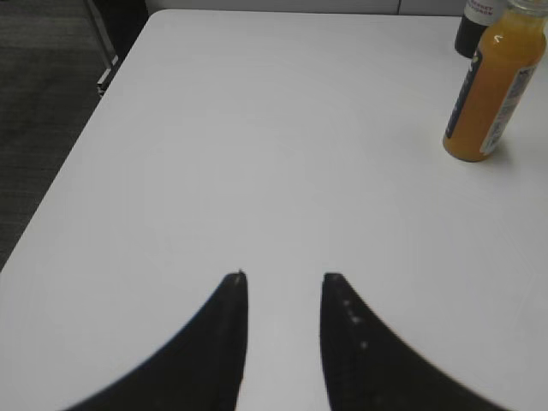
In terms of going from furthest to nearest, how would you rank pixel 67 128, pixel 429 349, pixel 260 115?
pixel 67 128 → pixel 260 115 → pixel 429 349

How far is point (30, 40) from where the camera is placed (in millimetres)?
1947

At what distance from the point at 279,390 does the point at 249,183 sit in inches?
8.42

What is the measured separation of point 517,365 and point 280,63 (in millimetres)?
458

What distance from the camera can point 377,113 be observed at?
52.0 cm

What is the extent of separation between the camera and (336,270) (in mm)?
385

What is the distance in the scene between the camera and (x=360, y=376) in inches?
2.84

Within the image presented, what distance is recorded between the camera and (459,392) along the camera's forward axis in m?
0.066

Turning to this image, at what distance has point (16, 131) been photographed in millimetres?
1530

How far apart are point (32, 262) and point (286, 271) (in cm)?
24.6

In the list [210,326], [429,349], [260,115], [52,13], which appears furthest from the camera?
[52,13]

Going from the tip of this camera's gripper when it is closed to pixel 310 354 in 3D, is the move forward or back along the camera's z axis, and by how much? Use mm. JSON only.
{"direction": "forward", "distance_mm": 218}

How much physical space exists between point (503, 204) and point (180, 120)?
38.0 centimetres

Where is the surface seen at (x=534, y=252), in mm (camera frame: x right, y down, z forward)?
(234, 53, 384)

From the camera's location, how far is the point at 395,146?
1.578 ft

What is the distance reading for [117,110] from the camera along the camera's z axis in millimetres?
556

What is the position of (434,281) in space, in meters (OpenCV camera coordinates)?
(0.139, 0.077, 0.372)

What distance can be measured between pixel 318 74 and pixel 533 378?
0.422 metres

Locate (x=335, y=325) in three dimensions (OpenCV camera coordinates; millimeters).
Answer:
(13, 30, 97)

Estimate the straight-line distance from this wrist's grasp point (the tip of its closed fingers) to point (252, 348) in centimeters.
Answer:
24.4

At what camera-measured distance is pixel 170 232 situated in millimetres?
423

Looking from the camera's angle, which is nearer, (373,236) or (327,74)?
(373,236)

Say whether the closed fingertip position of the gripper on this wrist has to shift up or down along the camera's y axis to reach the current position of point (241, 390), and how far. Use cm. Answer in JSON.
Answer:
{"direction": "down", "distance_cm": 11.8}

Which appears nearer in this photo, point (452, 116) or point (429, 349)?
point (429, 349)

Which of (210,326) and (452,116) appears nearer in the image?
(210,326)

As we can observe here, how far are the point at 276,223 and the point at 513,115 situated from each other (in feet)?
1.048

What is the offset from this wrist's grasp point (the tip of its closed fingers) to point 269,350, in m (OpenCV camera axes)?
(-0.008, 0.095, 0.222)
